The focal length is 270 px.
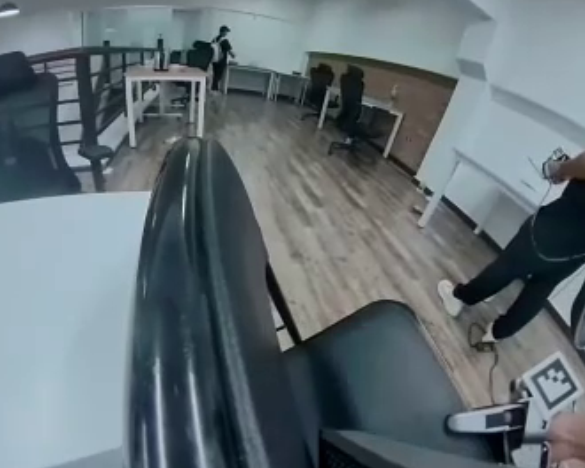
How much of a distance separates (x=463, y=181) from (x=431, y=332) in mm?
2391

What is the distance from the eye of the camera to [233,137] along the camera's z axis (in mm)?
3427

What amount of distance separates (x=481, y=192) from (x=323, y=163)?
1822 mm

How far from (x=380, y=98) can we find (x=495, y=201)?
269.5cm

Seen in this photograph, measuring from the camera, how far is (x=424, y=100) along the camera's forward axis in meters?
3.60

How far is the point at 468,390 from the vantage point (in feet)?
3.54

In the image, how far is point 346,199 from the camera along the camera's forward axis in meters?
2.53

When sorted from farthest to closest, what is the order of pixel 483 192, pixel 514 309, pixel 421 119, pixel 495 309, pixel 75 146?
1. pixel 421 119
2. pixel 483 192
3. pixel 75 146
4. pixel 495 309
5. pixel 514 309

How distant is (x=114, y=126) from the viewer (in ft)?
9.42

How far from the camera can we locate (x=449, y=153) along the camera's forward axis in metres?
3.12

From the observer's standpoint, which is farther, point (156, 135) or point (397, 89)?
point (397, 89)

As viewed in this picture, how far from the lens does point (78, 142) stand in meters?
2.04

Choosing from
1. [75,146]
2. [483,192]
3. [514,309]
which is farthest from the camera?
[483,192]

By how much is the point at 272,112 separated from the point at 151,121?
2.53m

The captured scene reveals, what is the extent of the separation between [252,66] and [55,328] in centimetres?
743.0

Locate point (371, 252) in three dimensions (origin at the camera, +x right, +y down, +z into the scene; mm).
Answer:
(552, 119, 1868)

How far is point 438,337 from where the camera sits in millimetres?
1339

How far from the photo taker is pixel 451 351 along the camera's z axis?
1.27 m

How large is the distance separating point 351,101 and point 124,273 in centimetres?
372.9

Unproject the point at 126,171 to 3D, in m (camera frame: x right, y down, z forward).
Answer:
(-1.424, -0.612, 2.151)

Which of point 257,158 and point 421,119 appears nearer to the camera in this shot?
point 257,158

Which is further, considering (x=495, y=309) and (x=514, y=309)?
(x=495, y=309)

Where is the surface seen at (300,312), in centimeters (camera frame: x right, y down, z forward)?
(4.2, 37.7, 125.1)
